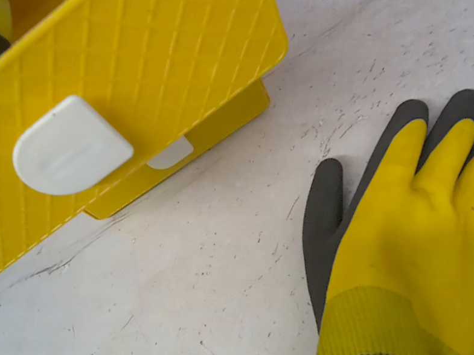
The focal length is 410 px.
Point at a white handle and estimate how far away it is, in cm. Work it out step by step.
Location: (73, 146)
Endpoints: (26, 184), (107, 121)
Apparent span = sqrt((107 - 26)^2 + (184 - 121)^2) = 103 px
Physical span: about 3.8 cm
Distance = focal length * physical span / apparent span = 410 * 3.8 / 103 = 15.1 cm
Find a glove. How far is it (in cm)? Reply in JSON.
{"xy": [424, 239], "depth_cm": 22.9}
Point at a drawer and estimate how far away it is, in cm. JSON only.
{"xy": [116, 21], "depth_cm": 12.8}
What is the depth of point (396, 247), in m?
0.228
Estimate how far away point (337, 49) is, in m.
0.350
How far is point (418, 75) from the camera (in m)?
0.308
